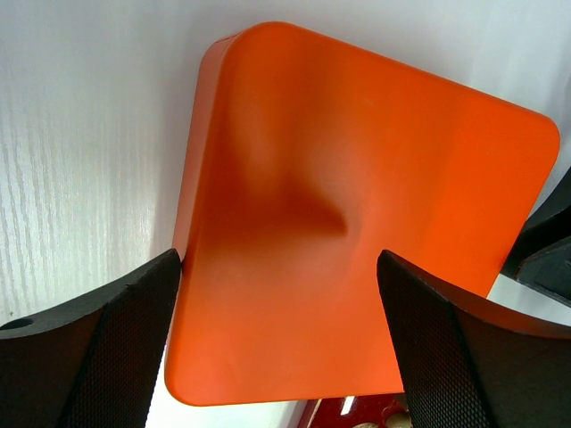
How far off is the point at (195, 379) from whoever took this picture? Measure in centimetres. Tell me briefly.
Depth: 16.9 centimetres.

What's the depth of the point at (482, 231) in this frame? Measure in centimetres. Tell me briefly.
Estimated at 19.2 centimetres.

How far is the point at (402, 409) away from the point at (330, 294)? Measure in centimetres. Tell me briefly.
It's about 25.9 centimetres.

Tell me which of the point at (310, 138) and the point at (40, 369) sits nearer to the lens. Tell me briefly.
The point at (40, 369), by the look of it.

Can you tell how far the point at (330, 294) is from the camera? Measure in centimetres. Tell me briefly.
The point at (330, 294) sits about 17.8 centimetres away.

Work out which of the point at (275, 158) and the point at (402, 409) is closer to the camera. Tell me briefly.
That would be the point at (275, 158).

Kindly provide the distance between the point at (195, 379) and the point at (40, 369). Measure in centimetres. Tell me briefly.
Looks like 12.0 centimetres.

